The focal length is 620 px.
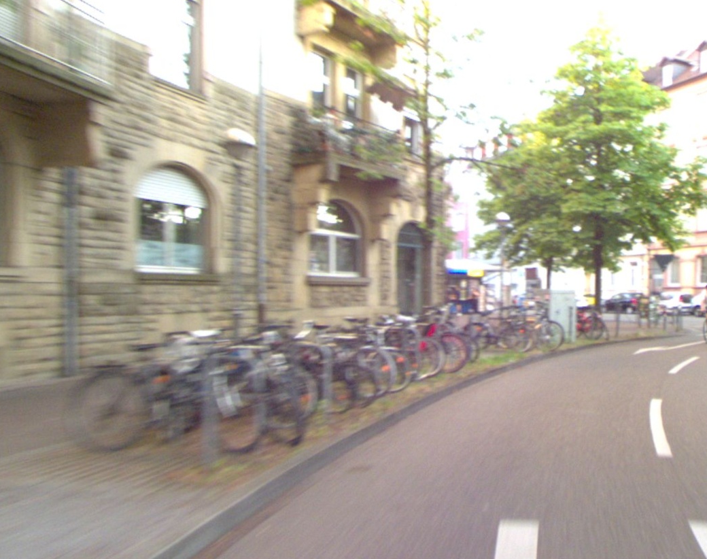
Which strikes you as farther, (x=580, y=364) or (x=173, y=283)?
(x=580, y=364)

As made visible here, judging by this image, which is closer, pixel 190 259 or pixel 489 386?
pixel 489 386

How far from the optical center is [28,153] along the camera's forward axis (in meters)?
10.1

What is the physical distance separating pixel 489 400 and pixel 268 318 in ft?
21.4

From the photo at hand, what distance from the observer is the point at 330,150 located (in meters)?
14.8

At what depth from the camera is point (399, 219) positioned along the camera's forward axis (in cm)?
1800

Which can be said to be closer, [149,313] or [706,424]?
[706,424]

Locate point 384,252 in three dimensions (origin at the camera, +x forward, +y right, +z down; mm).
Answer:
(17414, 1036, -733)

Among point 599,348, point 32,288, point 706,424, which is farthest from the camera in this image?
point 599,348

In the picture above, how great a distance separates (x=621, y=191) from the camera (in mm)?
20148

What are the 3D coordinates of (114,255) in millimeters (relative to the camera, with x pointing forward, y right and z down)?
(11085, -3731, -379)

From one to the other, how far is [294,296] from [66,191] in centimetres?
565

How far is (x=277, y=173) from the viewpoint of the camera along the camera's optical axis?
1468 cm

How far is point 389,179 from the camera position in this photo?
16.1 m

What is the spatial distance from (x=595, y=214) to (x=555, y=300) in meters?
3.59

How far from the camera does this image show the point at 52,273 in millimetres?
10390

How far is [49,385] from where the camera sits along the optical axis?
33.8 feet

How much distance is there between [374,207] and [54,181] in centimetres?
829

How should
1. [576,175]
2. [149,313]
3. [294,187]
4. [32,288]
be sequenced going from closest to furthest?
[32,288]
[149,313]
[294,187]
[576,175]

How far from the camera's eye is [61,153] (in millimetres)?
9996

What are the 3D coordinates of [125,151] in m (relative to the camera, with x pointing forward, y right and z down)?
(11.35, -3.63, -2.12)

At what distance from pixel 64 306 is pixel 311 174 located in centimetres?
618

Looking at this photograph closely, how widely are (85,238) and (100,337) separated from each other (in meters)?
1.58
